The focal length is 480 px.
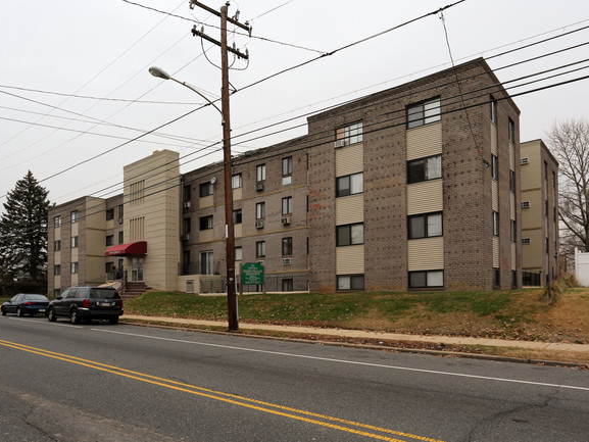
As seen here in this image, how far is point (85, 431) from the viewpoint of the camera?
5.70 metres

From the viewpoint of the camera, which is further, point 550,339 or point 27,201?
point 27,201

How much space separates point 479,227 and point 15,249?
220ft

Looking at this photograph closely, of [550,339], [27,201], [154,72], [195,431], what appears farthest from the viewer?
[27,201]

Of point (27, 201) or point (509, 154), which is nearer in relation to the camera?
point (509, 154)

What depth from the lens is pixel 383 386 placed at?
811 centimetres

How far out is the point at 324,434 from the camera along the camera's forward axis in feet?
18.0

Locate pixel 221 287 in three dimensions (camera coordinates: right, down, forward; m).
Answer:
(-5.73, 5.18, 37.68)

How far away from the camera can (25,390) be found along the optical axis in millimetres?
7974

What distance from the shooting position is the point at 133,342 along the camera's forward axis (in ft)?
48.3

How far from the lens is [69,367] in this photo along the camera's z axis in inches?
395

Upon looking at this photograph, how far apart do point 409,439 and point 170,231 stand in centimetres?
3777

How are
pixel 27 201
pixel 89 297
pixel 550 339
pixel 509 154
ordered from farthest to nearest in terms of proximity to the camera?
pixel 27 201 → pixel 509 154 → pixel 89 297 → pixel 550 339

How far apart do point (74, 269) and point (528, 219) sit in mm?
45397

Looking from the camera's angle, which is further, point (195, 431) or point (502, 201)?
point (502, 201)

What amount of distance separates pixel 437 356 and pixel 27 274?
71341mm

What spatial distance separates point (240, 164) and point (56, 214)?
104ft

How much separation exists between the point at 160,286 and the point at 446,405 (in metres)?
36.2

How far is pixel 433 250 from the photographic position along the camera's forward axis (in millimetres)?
23794

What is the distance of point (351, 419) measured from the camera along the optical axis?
6103 millimetres

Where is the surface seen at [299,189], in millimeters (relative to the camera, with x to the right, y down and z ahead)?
(357, -2161, 32785)

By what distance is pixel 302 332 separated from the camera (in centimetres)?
1675

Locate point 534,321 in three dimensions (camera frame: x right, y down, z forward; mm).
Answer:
(7666, 3196, 15128)
